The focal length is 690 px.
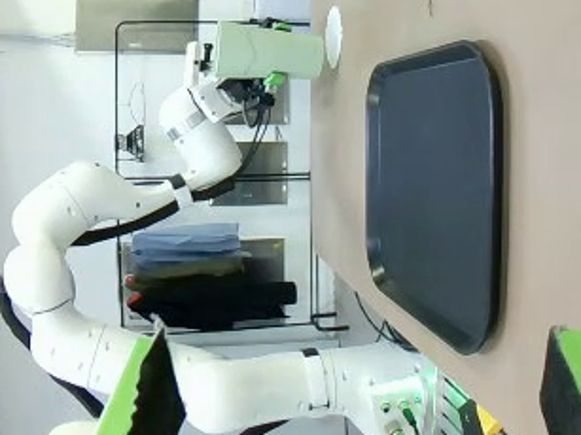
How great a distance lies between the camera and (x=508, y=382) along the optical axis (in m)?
0.514

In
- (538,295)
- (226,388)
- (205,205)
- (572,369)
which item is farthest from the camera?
(205,205)

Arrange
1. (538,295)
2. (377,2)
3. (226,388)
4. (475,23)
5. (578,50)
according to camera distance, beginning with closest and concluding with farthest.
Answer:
(578,50), (538,295), (475,23), (377,2), (226,388)

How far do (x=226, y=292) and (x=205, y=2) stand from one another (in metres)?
1.872

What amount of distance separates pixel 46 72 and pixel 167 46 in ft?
2.670

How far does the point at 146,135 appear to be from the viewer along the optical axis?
4.311 meters

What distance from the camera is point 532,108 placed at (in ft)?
1.514

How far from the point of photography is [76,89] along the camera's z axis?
4236 mm

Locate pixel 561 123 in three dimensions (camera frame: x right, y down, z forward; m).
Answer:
(0.177, -0.060, 0.423)

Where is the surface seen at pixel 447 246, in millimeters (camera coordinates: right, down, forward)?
(142, 28, 613)

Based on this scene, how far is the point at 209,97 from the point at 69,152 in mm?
3381

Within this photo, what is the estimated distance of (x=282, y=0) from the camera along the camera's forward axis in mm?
4286

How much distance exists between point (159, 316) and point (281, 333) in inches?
31.64

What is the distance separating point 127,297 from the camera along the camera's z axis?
427.9 cm

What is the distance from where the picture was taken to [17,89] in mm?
4183

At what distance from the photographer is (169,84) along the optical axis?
14.177ft

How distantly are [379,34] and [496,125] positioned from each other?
1.148ft

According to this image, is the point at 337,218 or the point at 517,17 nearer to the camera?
the point at 517,17

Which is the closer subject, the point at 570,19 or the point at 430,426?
the point at 570,19

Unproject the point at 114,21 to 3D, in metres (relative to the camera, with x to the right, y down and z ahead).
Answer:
(-1.157, -1.244, 4.235)

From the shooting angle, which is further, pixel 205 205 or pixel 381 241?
pixel 205 205

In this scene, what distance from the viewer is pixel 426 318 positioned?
2.137 ft

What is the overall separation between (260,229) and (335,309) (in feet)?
2.385
